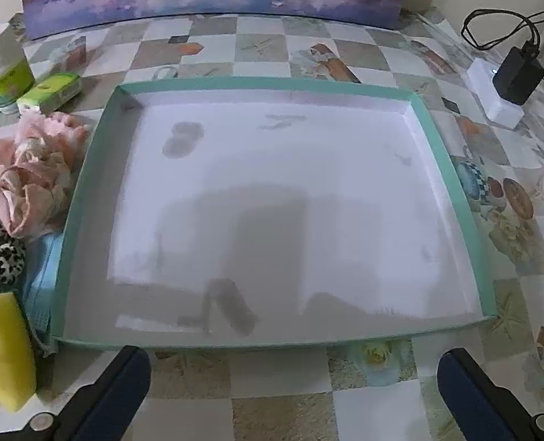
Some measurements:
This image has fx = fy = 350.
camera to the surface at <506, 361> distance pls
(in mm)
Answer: 207
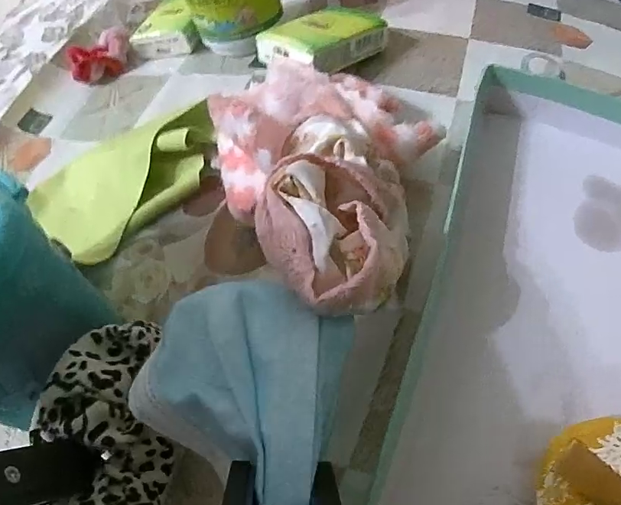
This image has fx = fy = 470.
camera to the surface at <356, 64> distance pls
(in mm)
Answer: 273
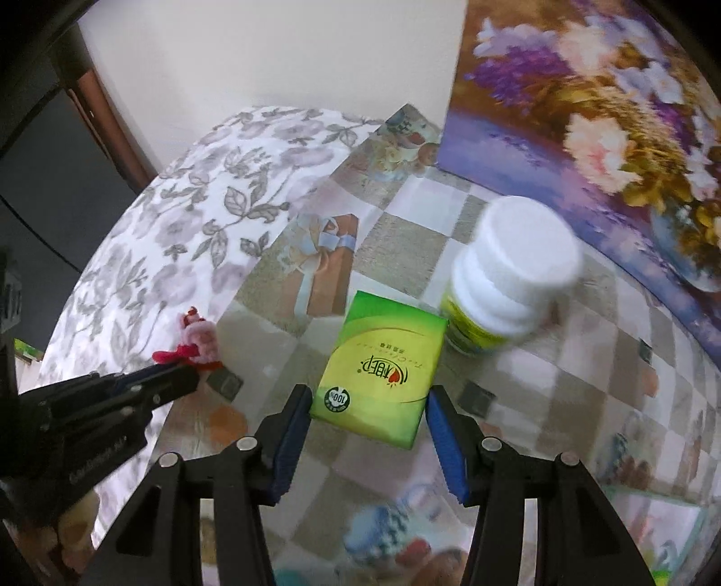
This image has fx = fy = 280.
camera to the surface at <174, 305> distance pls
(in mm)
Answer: 212
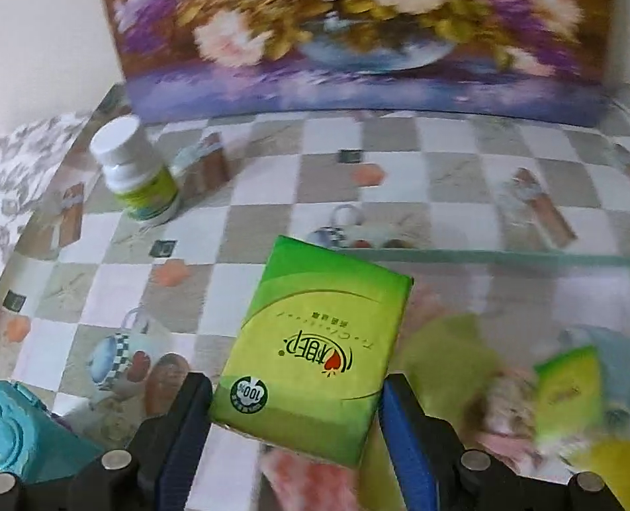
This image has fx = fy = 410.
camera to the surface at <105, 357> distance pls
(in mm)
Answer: 302
